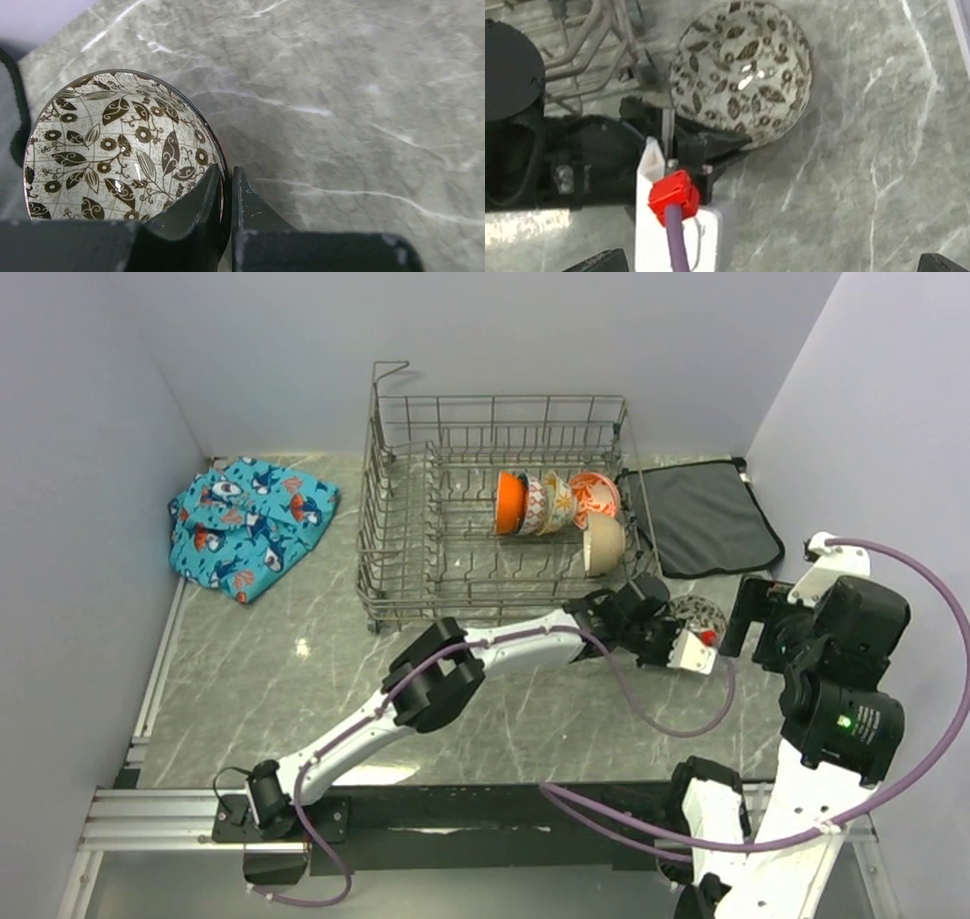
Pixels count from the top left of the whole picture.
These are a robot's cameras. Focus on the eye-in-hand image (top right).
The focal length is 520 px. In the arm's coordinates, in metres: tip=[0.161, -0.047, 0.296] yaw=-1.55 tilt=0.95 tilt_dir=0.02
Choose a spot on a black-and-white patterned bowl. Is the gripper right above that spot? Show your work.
Black-and-white patterned bowl: at (743, 68)
Spot straight below the gripper: (784, 247)
Gap right in the image ≈ -0.035 m
Gap up in the image ≈ 0.152 m
Image right, in the arm's axes = (cos(yaw), sin(yaw)) = (cos(-1.55), sin(-1.55)) = (0.021, -1.000)
Image up, in the arm's axes = (-sin(yaw), cos(yaw)) = (1.000, 0.021)
Move = gap right × image right + gap up × image up = -0.035 × (0.021, -1.000) + 0.152 × (1.000, 0.021) = (0.151, 0.038) m
Target = tip + move = (0.161, -0.047) + (0.151, 0.038) = (0.312, -0.009) m
Length of the move = √(0.151² + 0.038²) = 0.156 m
Lined up (within 0.02 m)? 0.156 ≥ 0.02, so no
